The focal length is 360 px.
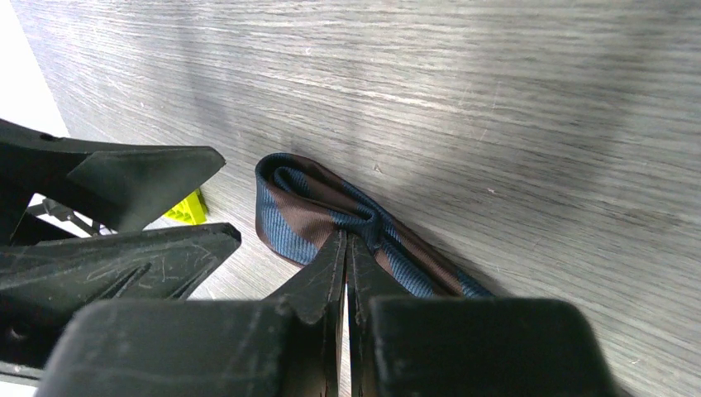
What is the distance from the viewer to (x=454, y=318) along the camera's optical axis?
1.30 inches

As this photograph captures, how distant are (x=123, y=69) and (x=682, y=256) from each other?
33.5 centimetres

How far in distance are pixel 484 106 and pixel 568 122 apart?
0.02 meters

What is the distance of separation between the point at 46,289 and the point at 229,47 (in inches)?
5.00

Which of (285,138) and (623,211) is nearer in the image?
(623,211)

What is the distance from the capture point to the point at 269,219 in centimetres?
15.7

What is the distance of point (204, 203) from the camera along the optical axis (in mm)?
272

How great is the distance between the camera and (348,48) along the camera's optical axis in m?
0.13

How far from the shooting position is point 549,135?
98 mm

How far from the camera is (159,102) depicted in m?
0.25

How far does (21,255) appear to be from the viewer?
120 millimetres

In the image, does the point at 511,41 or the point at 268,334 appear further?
the point at 511,41

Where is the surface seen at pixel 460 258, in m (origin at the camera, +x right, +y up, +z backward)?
(0.041, -0.022, -0.135)

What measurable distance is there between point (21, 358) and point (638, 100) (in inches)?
8.03

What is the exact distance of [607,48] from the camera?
0.270ft

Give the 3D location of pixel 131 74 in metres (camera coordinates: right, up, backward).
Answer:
(-0.164, 0.094, -0.264)

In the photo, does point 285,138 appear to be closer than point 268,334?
No

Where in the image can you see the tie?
[302, 217]
